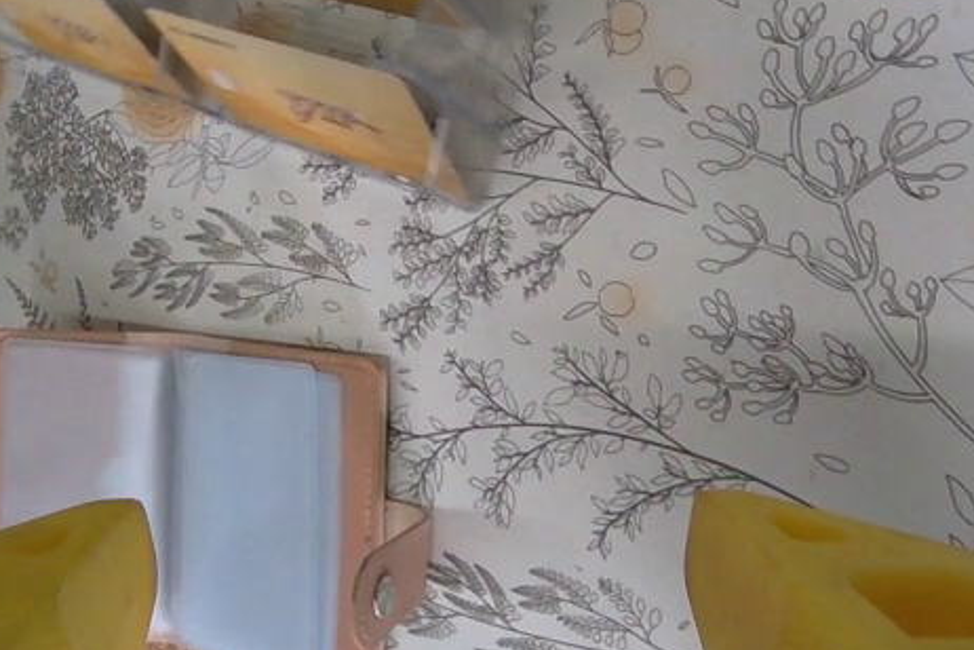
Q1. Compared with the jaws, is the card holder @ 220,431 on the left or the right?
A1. left

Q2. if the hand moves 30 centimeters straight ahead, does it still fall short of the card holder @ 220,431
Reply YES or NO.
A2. NO

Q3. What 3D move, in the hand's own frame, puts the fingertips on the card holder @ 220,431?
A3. left by 6.0 centimeters, then down by 9.7 centimeters, then forward by 13.7 centimeters

